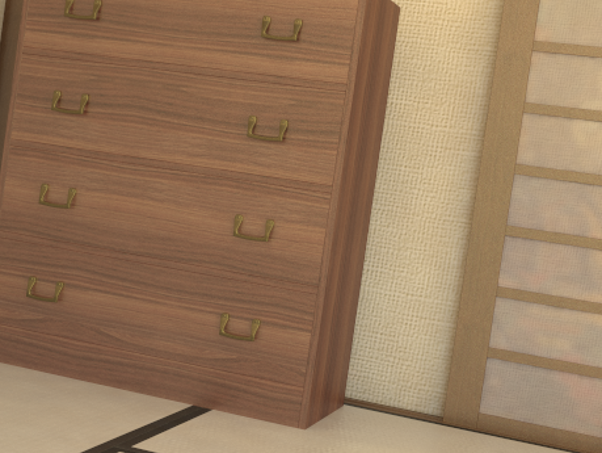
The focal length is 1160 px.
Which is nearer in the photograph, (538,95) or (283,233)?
(283,233)

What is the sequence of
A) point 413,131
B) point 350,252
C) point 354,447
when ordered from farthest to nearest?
point 413,131
point 350,252
point 354,447

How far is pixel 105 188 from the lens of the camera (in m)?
3.26

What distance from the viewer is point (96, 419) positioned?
288 cm

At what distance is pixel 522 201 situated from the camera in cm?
341

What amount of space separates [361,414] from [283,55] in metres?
1.07

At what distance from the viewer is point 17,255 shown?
335cm

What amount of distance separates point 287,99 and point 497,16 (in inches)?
31.9

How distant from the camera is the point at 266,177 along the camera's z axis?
312cm

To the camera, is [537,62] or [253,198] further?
[537,62]

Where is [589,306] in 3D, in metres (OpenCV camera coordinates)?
(0.82, 0.23, 3.36)

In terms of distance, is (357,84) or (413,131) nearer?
(357,84)

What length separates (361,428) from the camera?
3.22 meters

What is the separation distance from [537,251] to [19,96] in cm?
157

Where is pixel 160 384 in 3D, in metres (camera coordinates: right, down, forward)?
(-0.39, 0.44, 3.22)

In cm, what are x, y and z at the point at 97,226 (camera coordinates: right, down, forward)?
(-58, 0, 327)

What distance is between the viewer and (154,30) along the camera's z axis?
3.21 meters

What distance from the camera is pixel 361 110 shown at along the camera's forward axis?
3162 mm

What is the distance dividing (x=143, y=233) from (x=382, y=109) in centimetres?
78

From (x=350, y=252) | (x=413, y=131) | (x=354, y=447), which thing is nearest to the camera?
(x=354, y=447)

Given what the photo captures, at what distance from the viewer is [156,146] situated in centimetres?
322

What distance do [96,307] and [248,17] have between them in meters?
0.92

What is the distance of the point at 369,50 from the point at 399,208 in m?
0.64
